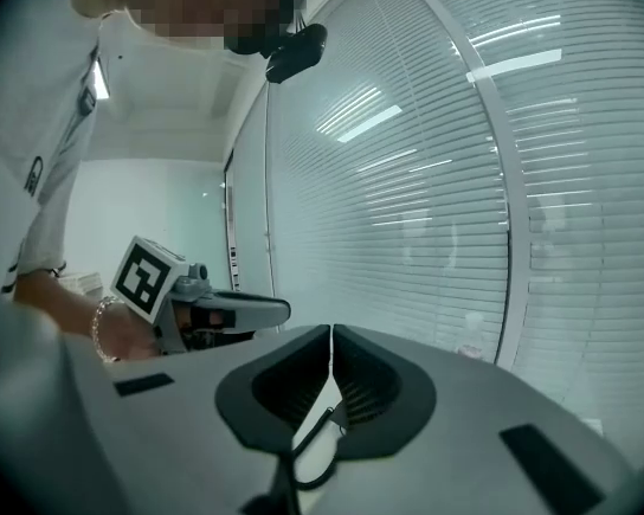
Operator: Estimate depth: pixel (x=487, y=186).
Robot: About 24.0 centimetres
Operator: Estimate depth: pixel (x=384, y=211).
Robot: About 44.3 centimetres
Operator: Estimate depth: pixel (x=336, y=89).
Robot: About 49.7 centimetres
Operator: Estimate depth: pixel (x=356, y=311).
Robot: About 57.4 centimetres
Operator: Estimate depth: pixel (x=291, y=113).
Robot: About 74.8 centimetres
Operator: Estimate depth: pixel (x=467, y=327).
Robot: About 30.8 centimetres
